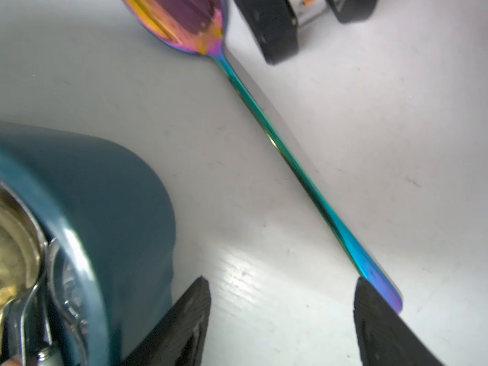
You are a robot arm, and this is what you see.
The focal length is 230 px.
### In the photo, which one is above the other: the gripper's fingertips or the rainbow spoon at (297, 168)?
the rainbow spoon at (297, 168)

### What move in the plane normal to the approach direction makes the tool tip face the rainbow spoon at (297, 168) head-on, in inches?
right 0.4 inches, then up 1.3 inches

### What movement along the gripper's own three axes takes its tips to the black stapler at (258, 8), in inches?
left 0.2 inches, then up 3.8 inches, then forward 1.3 inches

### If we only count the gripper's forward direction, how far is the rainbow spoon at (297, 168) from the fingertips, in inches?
approx. 1.5 inches

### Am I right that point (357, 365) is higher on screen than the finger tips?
no

